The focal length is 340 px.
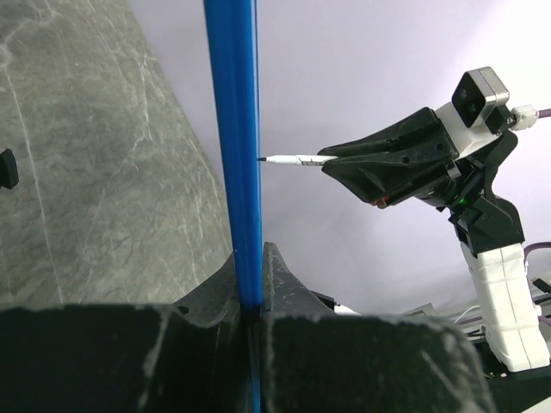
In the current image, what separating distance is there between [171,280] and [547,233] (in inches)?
30.10

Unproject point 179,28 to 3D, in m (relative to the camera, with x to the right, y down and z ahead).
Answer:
(-0.199, -0.378, 0.701)

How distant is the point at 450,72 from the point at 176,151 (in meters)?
0.542

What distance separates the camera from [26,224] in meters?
0.290

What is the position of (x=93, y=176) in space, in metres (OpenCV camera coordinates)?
(-0.210, -0.037, 0.388)

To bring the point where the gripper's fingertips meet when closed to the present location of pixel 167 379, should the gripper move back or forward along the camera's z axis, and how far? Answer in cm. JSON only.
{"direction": "back", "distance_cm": 11.3}

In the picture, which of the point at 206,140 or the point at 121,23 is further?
the point at 206,140

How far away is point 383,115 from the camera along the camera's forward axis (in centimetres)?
68.5

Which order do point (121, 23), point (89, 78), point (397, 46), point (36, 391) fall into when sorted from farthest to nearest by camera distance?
1. point (397, 46)
2. point (121, 23)
3. point (89, 78)
4. point (36, 391)

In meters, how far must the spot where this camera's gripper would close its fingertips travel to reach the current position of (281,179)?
0.607

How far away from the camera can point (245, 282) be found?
0.083 m

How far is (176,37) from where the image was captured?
2.316 ft

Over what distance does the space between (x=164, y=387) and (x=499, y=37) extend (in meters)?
0.796

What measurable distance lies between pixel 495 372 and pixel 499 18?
60.1 centimetres

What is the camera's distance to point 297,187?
2.460 ft

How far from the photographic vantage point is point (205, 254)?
547 mm

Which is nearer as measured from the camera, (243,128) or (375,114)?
(243,128)

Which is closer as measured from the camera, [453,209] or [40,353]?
[40,353]

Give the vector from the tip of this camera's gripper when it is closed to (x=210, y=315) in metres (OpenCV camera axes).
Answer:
(-0.008, 0.005, -0.076)

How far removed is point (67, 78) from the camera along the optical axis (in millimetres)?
414

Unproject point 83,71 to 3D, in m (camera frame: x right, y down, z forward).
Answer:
(-0.257, -0.185, 0.450)

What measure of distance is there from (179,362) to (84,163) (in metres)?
0.407

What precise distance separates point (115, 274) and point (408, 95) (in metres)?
0.612

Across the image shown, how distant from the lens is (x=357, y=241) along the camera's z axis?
0.761m

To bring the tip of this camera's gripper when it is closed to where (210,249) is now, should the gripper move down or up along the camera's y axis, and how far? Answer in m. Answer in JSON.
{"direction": "down", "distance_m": 0.052}

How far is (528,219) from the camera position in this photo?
27.74 inches

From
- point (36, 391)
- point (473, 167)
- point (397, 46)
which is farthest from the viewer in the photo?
point (397, 46)
